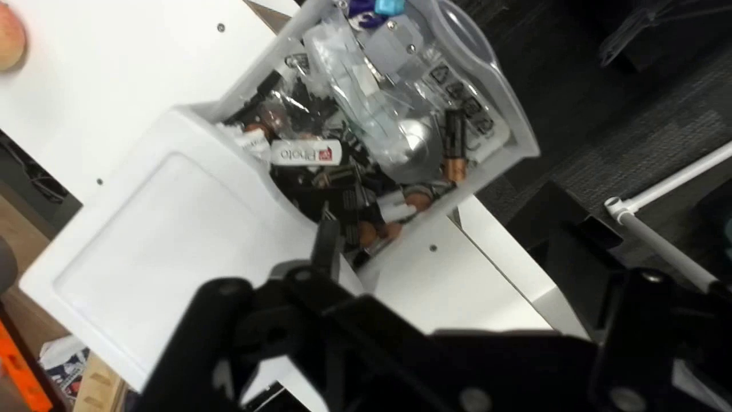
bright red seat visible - N
pixel of the small white stick - 305,152
